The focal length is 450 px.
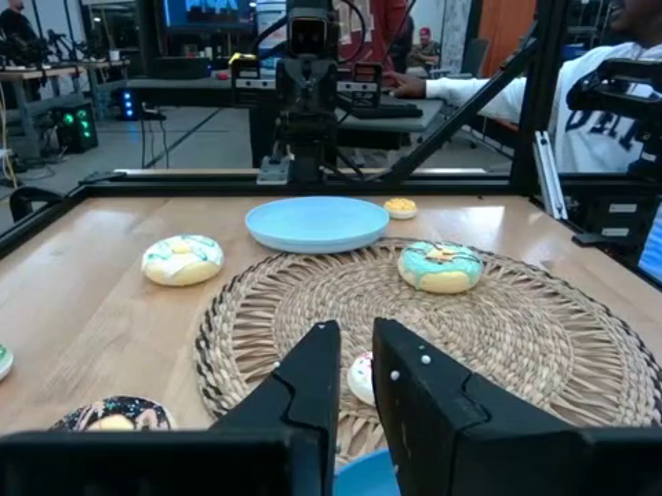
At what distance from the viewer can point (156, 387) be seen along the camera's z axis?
0.318 metres

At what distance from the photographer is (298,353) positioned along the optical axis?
0.083 meters

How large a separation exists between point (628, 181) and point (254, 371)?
73.8 centimetres

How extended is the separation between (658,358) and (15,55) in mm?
4700

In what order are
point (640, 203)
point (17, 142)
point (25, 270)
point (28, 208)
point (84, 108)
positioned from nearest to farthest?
1. point (25, 270)
2. point (28, 208)
3. point (640, 203)
4. point (17, 142)
5. point (84, 108)

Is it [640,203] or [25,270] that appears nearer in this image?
[25,270]

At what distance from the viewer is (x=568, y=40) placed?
67.6 cm

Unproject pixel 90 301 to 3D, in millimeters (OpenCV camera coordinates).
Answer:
(-238, 53, 427)

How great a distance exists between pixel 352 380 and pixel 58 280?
1.151 feet

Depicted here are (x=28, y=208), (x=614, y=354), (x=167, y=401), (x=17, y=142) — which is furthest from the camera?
(x=17, y=142)

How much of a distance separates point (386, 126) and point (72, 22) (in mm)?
4738

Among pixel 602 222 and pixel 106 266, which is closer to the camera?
pixel 106 266

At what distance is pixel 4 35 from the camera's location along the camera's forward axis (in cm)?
353.8

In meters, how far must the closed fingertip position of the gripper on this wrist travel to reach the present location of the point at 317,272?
0.375

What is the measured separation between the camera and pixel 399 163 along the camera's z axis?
29.07 inches

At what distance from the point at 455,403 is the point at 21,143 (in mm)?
5090

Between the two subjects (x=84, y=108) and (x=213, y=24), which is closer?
(x=213, y=24)

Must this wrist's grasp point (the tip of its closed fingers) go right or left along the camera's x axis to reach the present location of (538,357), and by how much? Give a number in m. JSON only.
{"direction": "right", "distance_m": 0.155}

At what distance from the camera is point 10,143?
402.6 centimetres

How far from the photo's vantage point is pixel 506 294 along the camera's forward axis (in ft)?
1.457

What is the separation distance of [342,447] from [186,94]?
1.088m

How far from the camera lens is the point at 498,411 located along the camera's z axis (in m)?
0.062

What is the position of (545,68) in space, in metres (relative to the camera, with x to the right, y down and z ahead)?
(0.321, -0.270, 0.685)

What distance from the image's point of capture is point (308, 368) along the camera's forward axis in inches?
2.99

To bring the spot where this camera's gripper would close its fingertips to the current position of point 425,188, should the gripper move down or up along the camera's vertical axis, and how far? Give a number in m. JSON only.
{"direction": "up", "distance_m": 0.119}

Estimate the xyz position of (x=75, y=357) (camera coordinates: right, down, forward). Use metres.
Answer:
(-0.207, 0.089, 0.348)

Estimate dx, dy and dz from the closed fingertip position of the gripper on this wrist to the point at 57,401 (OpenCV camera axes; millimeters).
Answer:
(-198, 88, 193)
